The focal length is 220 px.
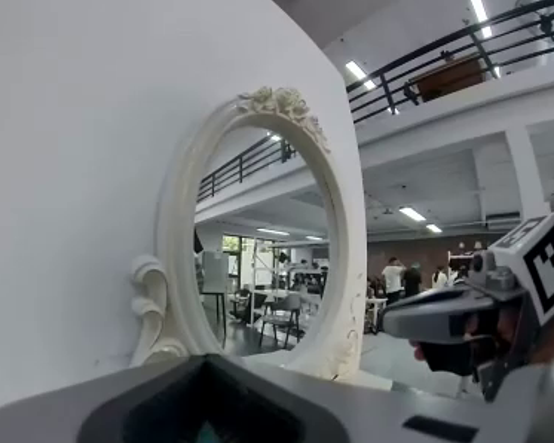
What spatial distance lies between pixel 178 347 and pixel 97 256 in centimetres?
18.9

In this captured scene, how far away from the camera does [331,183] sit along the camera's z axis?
0.646m

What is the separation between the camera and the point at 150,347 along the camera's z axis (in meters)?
0.264

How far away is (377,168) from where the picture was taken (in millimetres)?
2962

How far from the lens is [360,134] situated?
285.8 centimetres

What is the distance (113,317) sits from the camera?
25.1cm

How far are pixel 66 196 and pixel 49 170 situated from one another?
0.162 feet

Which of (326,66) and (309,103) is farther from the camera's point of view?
(326,66)

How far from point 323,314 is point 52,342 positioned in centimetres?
60.9

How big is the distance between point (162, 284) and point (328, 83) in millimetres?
931

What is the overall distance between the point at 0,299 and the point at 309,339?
65.3 centimetres

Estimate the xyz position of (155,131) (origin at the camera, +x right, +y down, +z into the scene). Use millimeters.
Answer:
(-200, -164, 340)

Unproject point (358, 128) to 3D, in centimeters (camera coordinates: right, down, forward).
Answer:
(106.9, -116.8, 289.9)

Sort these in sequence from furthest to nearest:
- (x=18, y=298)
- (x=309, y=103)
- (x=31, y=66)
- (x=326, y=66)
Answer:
(x=326, y=66) → (x=309, y=103) → (x=31, y=66) → (x=18, y=298)

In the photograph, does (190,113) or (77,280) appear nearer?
(77,280)

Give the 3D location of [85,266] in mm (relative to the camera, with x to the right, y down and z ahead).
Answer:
(-265, 60, 234)

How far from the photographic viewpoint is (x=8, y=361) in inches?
4.84

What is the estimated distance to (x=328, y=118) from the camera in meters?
0.780

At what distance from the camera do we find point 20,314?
0.154 metres

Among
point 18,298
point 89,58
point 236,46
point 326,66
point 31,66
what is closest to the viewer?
point 18,298

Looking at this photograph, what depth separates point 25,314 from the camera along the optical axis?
0.160 metres

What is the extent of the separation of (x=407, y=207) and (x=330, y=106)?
4.373m

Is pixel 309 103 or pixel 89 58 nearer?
pixel 89 58
